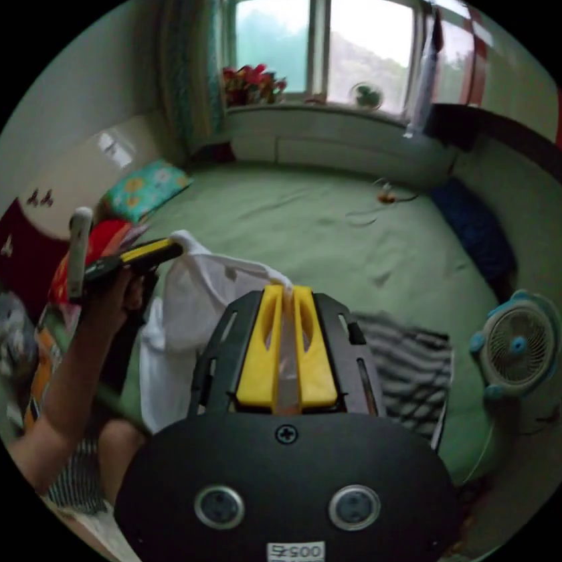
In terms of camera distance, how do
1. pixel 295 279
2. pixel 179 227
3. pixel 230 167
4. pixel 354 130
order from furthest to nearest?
pixel 230 167 → pixel 354 130 → pixel 179 227 → pixel 295 279

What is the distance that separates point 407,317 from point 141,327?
0.834m

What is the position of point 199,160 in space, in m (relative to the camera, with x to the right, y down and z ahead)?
(-0.756, -1.101, 1.436)

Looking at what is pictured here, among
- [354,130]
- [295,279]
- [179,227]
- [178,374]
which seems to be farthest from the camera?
[354,130]

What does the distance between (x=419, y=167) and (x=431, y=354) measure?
4.558ft

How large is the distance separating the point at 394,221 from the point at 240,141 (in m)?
1.283

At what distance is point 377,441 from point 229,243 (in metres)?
0.739

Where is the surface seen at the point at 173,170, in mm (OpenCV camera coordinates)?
(-743, -762, 1044)

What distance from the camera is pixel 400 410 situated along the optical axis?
0.840 ft

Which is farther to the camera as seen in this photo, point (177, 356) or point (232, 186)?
point (232, 186)

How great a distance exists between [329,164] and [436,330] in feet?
4.310

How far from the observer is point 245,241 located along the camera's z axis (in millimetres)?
718

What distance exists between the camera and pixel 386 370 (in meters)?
0.301

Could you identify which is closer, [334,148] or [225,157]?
[334,148]

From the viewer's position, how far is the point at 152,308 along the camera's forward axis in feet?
1.672

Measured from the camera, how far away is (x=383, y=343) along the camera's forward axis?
0.332 m

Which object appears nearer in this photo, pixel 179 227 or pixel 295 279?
pixel 295 279

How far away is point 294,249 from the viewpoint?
67.5 centimetres

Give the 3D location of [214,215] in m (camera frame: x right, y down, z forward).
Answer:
(-0.326, -0.319, 0.855)

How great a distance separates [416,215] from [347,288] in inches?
28.54

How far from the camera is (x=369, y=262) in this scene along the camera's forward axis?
0.621m

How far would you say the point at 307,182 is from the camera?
1.065m

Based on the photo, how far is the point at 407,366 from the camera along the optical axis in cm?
30.2
